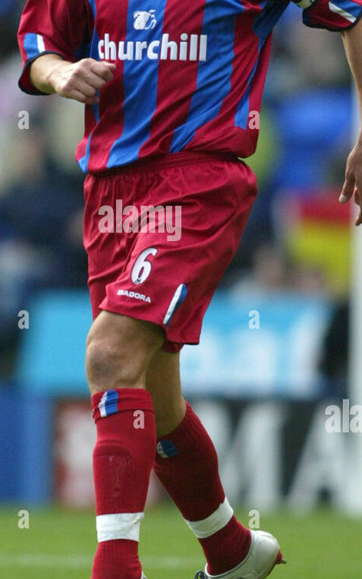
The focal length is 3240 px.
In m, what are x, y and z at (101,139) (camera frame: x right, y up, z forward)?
(-0.20, 0.39, 8.32)

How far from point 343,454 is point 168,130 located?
11.8m

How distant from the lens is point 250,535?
8.69 meters

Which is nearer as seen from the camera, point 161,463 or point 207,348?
point 161,463

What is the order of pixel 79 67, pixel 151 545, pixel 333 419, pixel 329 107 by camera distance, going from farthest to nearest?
pixel 329 107
pixel 333 419
pixel 151 545
pixel 79 67

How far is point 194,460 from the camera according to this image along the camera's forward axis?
8475 mm

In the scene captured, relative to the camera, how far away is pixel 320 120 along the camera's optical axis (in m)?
23.9

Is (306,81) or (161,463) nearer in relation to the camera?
(161,463)

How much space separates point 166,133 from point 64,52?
569 millimetres

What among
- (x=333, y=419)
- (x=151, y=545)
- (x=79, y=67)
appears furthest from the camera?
(x=333, y=419)

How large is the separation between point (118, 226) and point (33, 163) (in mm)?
15130

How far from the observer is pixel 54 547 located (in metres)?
14.6

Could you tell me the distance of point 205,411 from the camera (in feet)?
65.7

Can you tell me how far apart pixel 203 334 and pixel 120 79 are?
12.8 metres

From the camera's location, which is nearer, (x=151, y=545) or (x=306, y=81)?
(x=151, y=545)

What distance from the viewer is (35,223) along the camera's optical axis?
75.4 feet

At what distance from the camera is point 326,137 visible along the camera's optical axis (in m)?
23.9

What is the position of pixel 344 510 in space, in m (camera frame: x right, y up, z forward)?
(0.98, -1.33, 19.50)

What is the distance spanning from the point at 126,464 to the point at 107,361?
26 cm

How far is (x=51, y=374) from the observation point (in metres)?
21.7

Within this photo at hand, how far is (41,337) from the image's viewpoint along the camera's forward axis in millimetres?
21947

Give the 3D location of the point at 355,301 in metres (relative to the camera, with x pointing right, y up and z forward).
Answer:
(1.07, -0.07, 19.81)

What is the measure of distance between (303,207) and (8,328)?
7.30ft
